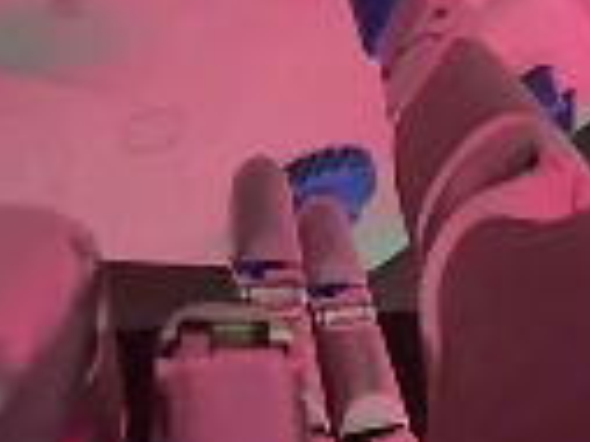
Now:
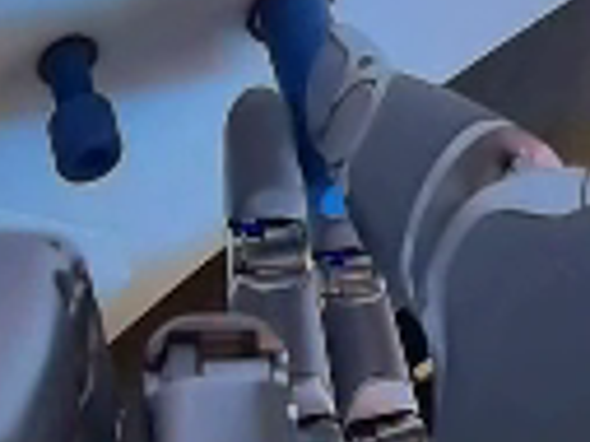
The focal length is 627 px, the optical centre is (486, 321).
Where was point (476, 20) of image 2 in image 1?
out of view
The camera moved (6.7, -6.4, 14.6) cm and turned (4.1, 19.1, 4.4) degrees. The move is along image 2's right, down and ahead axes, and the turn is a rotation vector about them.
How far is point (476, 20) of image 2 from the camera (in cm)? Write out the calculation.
In image 1: out of view, so can't triangulate
Depth ≈ 20.6 cm
